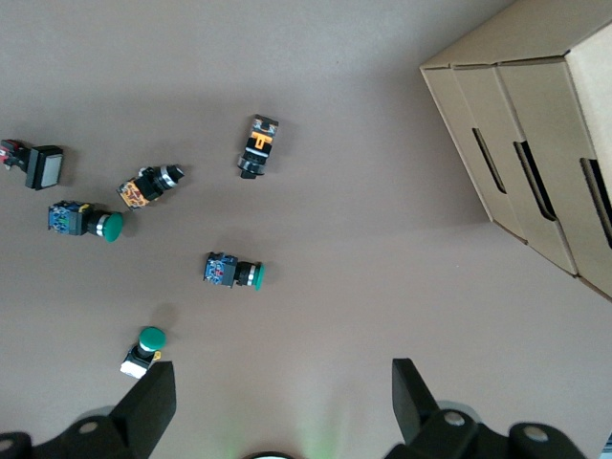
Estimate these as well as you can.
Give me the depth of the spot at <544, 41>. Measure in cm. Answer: 24.9
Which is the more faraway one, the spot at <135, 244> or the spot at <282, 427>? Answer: spot at <282, 427>
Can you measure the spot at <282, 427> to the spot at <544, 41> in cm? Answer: 65.9
